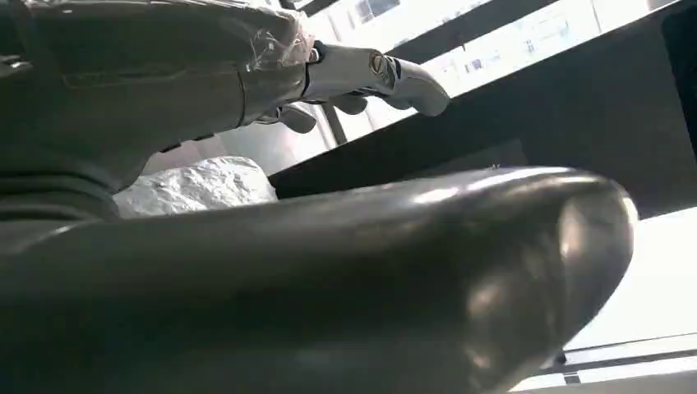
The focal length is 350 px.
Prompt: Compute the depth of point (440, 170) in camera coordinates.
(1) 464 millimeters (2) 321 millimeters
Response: (2)

